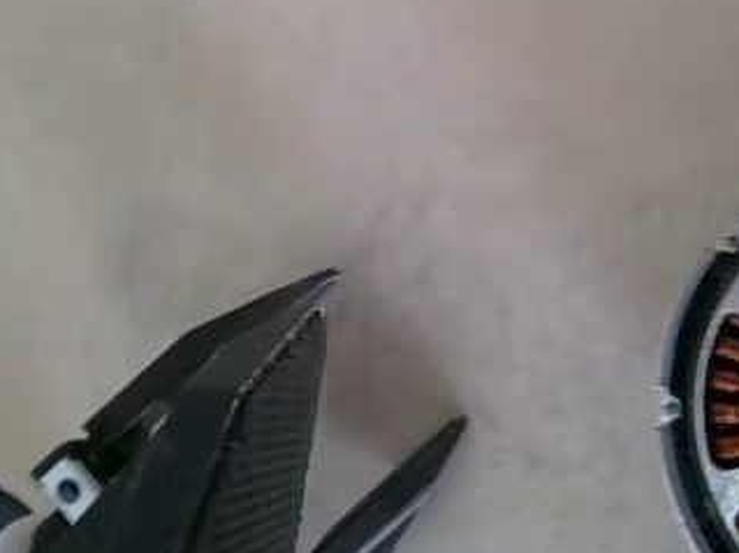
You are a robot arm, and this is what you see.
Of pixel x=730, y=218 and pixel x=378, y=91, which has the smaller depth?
pixel x=730, y=218
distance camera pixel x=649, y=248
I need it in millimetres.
177
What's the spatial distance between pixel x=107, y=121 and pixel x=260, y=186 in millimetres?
75
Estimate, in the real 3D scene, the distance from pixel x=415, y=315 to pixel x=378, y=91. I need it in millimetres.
56
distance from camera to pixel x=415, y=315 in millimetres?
223
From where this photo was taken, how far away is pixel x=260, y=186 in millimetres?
257
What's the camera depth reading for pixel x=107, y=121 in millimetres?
302
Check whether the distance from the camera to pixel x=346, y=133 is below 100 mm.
Nope.
